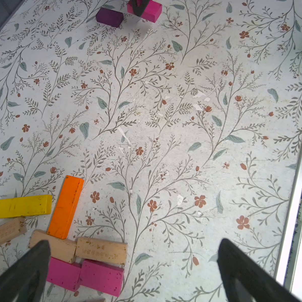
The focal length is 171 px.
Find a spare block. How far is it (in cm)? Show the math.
Location: (65, 208)
Edges: (56, 203), (75, 210)
Size in pixels = √((75 − 56)² + (210 − 203)²) = 20 px
True size ≈ 3.2 cm
Distance = focal length × true size ÷ size in pixels = 171 × 3.2 ÷ 20 = 27.4 cm
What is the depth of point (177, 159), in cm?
28.5
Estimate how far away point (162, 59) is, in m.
0.351
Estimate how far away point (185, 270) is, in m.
0.237
